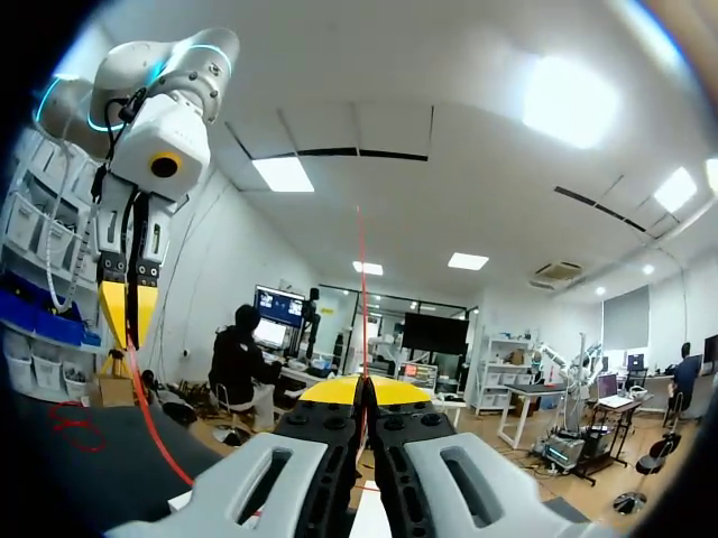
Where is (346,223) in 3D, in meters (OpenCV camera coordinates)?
(-0.271, -0.710, 3.263)

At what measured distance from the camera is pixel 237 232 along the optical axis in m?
2.935

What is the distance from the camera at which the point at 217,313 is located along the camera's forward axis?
2673mm

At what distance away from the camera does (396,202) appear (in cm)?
252.2

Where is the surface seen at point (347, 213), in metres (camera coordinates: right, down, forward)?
(-0.236, -0.787, 2.997)

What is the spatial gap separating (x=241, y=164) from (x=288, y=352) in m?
2.492

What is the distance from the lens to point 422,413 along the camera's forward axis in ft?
0.219

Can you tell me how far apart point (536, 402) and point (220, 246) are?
6158 millimetres

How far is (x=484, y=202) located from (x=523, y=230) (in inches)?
29.74

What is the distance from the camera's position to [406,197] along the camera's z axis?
94.76 inches

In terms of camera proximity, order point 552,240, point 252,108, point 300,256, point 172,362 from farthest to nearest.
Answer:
point 300,256
point 552,240
point 172,362
point 252,108

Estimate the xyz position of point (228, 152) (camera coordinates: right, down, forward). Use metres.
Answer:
(-1.489, -1.318, 2.010)

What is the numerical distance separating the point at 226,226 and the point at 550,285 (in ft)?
18.050

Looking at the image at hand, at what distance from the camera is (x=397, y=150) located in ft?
5.800

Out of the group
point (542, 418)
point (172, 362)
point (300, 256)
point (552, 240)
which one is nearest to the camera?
point (172, 362)

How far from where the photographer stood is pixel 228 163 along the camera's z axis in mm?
2195

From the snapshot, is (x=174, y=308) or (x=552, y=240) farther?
(x=552, y=240)

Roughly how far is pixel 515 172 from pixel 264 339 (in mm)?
2956

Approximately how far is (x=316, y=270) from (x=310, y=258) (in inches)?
32.90

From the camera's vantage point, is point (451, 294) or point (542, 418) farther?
point (451, 294)

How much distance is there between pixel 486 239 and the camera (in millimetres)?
2808

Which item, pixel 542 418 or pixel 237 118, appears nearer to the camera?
pixel 237 118

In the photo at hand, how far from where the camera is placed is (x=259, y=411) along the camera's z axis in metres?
1.709
